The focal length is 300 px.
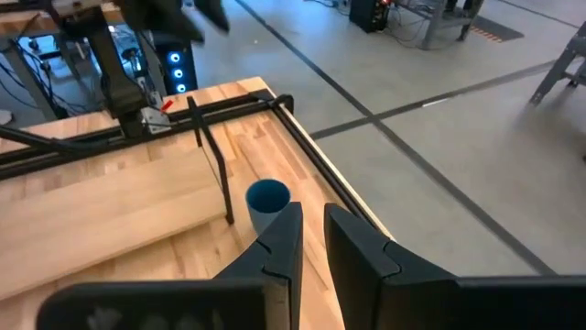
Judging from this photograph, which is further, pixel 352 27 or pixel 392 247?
pixel 352 27

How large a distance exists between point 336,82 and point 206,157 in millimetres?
2161

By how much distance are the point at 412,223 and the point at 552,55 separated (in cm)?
299.0

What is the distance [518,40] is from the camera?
3.379 m

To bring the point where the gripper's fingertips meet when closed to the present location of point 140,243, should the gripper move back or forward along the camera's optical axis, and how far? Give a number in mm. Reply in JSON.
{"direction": "forward", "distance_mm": 407}

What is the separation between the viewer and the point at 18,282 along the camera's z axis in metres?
0.462

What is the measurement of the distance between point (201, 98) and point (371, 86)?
2020 mm

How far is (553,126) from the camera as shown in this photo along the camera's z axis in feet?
7.548

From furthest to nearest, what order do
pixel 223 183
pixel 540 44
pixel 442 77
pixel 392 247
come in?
1. pixel 540 44
2. pixel 442 77
3. pixel 223 183
4. pixel 392 247

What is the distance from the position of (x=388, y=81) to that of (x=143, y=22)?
270.7cm

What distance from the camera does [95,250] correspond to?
50.2cm

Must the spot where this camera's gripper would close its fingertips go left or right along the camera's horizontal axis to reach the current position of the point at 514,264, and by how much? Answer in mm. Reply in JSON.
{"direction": "right", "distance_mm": 1121}

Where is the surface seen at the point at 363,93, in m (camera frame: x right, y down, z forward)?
(0.615, -0.608, 2.523)

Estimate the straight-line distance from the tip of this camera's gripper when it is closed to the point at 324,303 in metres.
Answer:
0.450

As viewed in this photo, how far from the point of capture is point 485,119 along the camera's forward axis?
2.329m

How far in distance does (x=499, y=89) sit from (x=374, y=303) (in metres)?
3.245

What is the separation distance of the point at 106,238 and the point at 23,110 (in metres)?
2.382

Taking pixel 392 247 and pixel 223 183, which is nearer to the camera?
pixel 392 247

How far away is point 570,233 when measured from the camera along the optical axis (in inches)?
64.46

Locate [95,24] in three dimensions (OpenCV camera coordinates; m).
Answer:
(-0.360, -0.261, 0.548)

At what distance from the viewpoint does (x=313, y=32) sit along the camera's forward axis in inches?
129.83

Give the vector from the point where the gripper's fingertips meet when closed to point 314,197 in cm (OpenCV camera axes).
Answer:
(4.3, 5.2, 54.8)

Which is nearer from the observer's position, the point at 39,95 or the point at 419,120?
the point at 39,95

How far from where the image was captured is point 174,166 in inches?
25.36

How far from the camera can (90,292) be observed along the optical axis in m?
0.034

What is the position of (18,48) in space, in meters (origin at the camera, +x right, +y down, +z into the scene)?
(-1.227, -0.529, 1.340)

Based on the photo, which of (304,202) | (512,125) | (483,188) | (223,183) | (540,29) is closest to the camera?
(223,183)
